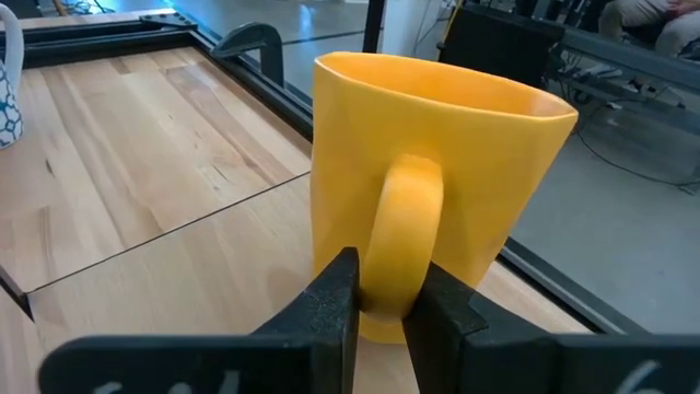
- Considering only the image's vertical axis, to reach the glossy yellow-orange mug at column 441, row 136, which way does the handle at column 395, row 263 need to move?
1. down 2. up
- 2. up
- In the camera's frame, what displacement brings the patterned mug at column 8, row 111 to where the glossy yellow-orange mug at column 441, row 136 is? Give left/right, up/down and forward/back.
1. right 30.6cm; up 5.6cm; back 19.8cm 2. right 30.6cm; down 5.6cm; back 19.8cm 3. left 30.6cm; up 5.6cm; back 19.8cm 4. left 30.6cm; down 5.6cm; back 19.8cm
- 2. right 30.6cm; down 5.6cm; back 19.8cm
- Going by the photo, to move the patterned mug at column 8, row 111 to where the handle at column 395, row 263 is, would you go right or left?
1. right 2. left
- 1. right
- Does the handle at column 395, row 263 have a width larger than 3.1cm?
1. Yes 2. No
- 2. No
